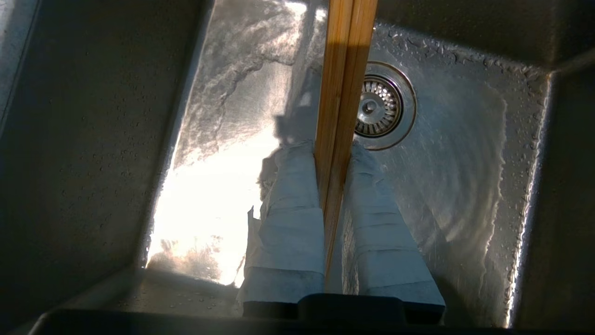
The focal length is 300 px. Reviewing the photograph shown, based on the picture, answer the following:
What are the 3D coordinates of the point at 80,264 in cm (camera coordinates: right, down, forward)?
(-18.8, 8.4, 25.3)

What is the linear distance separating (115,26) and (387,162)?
0.323m

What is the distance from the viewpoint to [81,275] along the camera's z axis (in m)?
0.257

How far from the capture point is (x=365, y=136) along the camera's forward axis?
39.1 cm

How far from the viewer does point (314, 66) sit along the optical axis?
0.384 m

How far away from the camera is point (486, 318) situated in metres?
0.381

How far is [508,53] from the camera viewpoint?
39.3 cm

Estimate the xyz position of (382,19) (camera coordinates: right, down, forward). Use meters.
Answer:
(0.111, -0.196, 0.390)

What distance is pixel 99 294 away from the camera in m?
0.285

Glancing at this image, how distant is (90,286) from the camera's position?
27.4 centimetres

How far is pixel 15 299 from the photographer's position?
20.3 cm

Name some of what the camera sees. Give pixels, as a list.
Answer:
- chopsticks (344, 69)
- drain strainer (377, 106)
